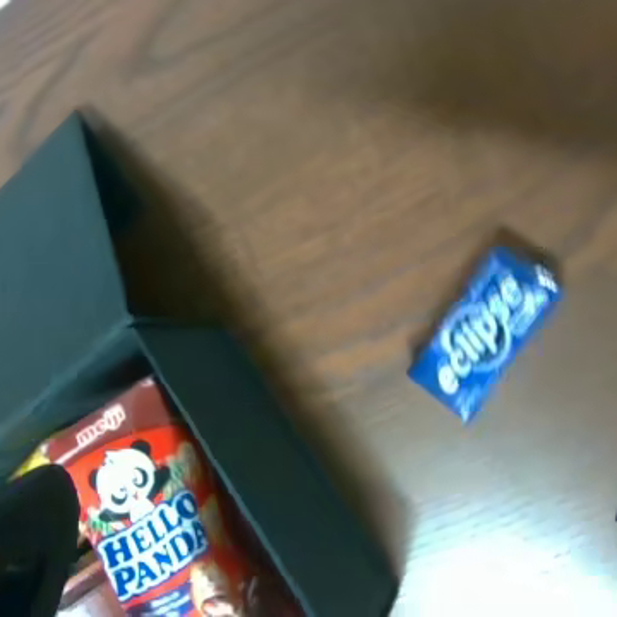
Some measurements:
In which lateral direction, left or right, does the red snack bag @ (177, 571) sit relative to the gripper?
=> left
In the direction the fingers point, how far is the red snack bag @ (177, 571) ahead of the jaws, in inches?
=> 3.5
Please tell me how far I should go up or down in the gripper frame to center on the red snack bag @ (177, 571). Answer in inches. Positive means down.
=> 4.8
